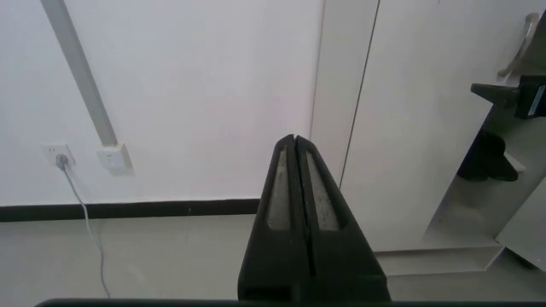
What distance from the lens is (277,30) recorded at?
0.54m

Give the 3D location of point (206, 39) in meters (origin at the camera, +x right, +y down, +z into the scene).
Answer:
(-0.124, -0.225, 0.539)

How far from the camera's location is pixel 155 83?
576 mm

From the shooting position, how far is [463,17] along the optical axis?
330mm

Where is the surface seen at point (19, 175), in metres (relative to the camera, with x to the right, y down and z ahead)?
(-0.610, 0.049, 0.667)

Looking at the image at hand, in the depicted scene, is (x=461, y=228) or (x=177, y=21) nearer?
(x=177, y=21)

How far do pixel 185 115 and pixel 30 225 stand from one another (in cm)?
55.2

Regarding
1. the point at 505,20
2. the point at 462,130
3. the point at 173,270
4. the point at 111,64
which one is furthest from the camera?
the point at 173,270

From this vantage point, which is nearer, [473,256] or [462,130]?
[462,130]

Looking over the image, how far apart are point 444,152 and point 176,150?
55.7cm

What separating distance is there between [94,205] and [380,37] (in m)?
0.77

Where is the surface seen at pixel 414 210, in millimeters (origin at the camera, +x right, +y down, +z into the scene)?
(283, 108, 540)

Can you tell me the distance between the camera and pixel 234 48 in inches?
21.73

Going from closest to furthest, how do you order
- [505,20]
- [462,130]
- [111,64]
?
1. [505,20]
2. [462,130]
3. [111,64]

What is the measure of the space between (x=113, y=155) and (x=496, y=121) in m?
0.88

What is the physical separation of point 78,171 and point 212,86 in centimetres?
40.4

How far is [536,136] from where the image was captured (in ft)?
1.76

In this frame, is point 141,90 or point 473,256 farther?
point 473,256

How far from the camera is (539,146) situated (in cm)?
53.0

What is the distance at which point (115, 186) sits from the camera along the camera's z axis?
707mm

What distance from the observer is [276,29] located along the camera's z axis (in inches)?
21.28

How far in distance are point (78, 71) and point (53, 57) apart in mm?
51

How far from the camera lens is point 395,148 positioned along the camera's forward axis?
437 mm
